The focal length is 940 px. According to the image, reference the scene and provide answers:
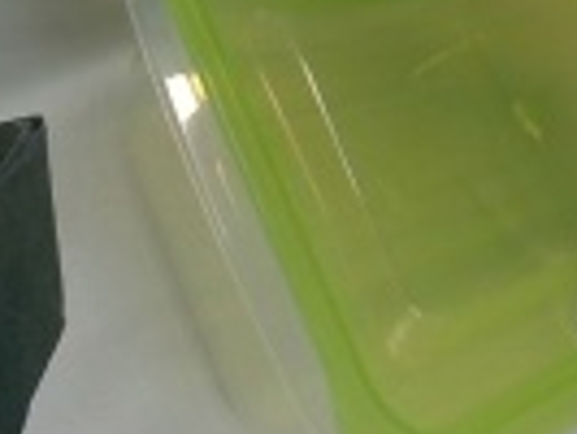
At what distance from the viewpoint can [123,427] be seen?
0.17 metres

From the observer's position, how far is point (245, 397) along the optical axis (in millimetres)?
185

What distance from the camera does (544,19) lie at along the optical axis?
0.23 metres

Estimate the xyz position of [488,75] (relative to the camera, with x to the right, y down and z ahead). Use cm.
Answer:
(4.5, -3.2, 21.4)

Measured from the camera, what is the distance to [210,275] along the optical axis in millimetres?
192

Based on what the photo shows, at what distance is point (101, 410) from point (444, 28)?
11.1 centimetres

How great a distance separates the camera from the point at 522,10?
0.23 metres

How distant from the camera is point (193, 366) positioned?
0.593 ft

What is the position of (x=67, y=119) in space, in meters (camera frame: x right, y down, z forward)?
(-0.044, -0.019, 0.186)

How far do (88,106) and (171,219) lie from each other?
28 mm

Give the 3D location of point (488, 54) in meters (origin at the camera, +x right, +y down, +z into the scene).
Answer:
(0.045, -0.037, 0.216)

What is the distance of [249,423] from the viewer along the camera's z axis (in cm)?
18.3

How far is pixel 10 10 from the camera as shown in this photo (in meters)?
0.19

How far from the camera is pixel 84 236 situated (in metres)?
0.18
